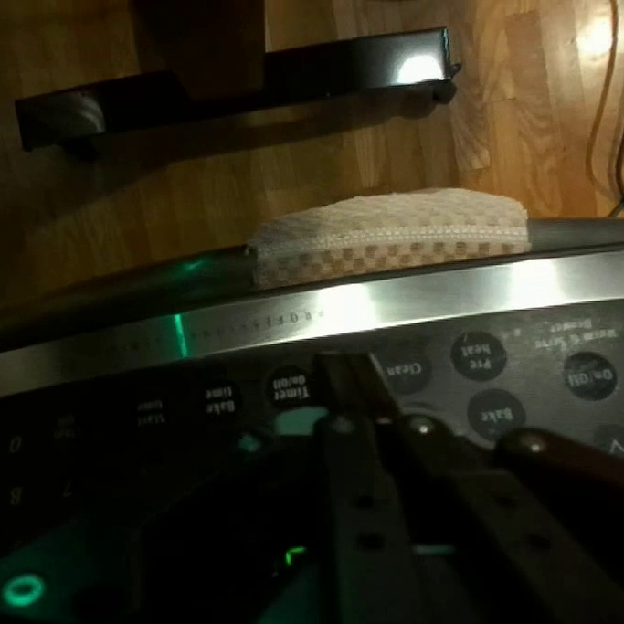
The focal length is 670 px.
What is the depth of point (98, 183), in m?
1.115
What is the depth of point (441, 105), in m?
1.058
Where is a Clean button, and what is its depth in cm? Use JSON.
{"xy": [404, 372], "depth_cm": 23.6}
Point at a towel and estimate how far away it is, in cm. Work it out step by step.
Pixel: (395, 237)
Opposite edges: (251, 251), (527, 212)
Apparent size = √((527 − 251)² + (251 − 212)²) = 279 px
Physical size ≈ 15.8 cm
Depth = focal length × physical size ÷ apparent size = 670 × 15.8 ÷ 279 = 37.9 cm
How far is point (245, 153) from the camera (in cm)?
109.1
